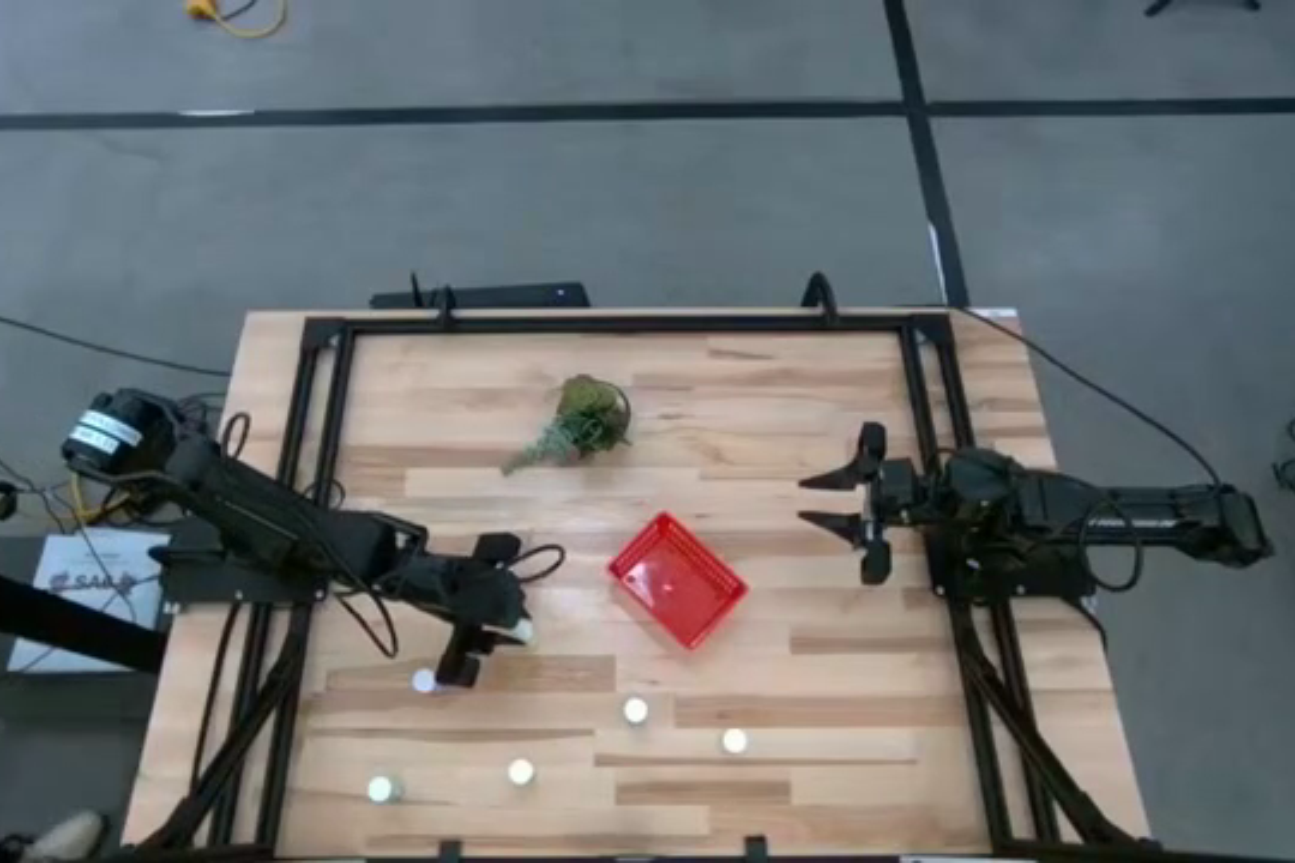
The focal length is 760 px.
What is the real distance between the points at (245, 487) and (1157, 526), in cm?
94.9
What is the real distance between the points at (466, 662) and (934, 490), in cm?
56.0
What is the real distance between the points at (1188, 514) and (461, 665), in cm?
80.7
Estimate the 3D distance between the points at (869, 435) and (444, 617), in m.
0.53
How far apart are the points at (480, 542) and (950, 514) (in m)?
0.55
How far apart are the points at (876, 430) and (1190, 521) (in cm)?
33.7
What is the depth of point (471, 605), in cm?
77.6
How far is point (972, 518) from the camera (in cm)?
85.6
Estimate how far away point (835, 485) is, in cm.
92.8
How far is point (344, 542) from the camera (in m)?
0.76
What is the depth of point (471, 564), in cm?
77.9
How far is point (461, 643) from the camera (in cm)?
87.3
